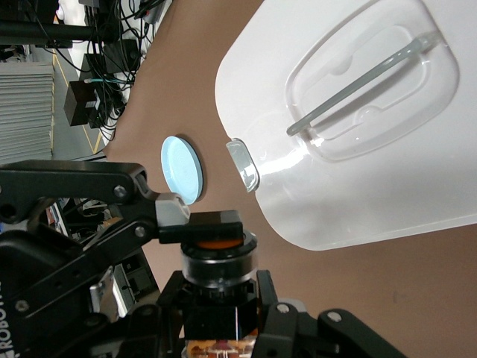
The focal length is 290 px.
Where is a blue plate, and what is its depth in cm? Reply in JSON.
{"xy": [181, 164], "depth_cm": 75.2}
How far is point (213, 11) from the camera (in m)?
0.534
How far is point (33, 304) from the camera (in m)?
0.137
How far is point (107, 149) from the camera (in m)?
1.241
